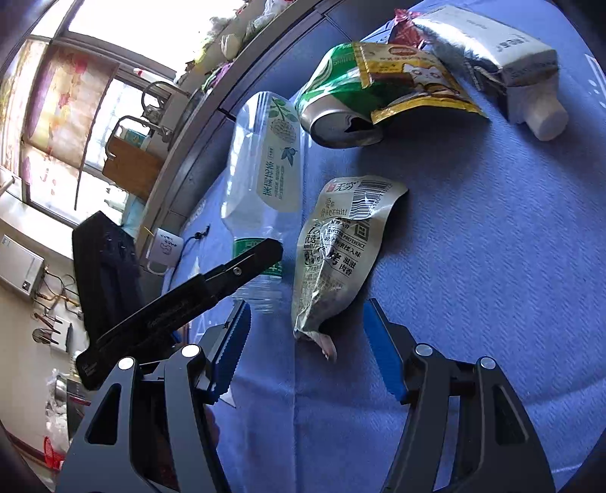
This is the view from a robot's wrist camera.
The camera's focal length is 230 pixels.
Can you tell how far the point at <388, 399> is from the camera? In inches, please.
roughly 4.2in
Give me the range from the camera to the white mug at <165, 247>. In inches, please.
roughly 20.7in
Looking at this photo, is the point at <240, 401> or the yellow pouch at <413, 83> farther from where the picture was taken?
the point at <240, 401>
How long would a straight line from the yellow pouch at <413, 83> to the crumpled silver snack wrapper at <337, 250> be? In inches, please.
roughly 4.9in
